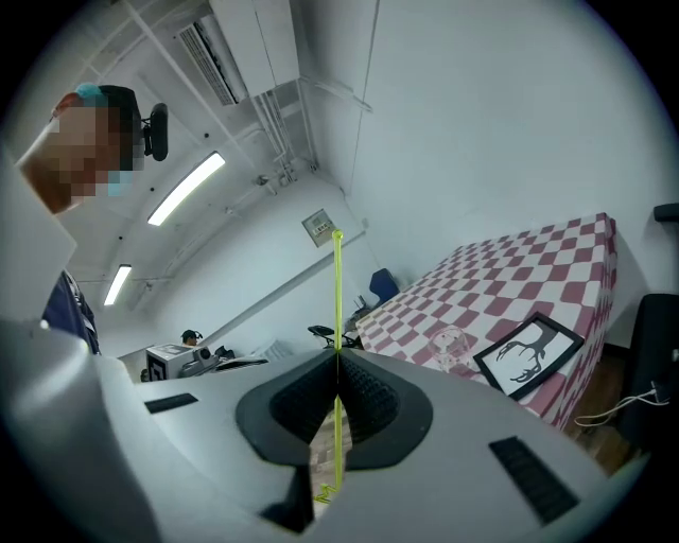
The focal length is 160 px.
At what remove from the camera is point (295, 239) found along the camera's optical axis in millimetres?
2801

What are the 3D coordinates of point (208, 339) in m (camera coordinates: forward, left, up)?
(2.781, 2.875, -1.569)

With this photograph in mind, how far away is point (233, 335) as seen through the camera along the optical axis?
2806 mm

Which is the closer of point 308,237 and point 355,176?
point 355,176

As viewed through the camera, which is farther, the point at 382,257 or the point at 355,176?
the point at 382,257

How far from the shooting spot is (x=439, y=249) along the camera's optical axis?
4.507 ft

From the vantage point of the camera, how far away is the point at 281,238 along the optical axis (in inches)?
110.05

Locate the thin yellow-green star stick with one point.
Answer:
[337, 309]

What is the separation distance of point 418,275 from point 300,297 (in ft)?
6.632

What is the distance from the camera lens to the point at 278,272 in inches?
109.77

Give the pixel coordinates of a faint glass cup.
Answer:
[451,345]

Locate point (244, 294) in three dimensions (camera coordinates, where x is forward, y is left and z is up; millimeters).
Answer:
(2765, 1792, -485)

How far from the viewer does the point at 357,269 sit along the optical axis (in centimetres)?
285.6

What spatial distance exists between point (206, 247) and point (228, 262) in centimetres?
67.9

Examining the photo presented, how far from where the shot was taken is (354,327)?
7.981 ft

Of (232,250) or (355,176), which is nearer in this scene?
(355,176)

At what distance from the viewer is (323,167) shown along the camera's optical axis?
9.025 ft

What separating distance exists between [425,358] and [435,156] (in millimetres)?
1111

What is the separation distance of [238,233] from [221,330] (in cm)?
203.3
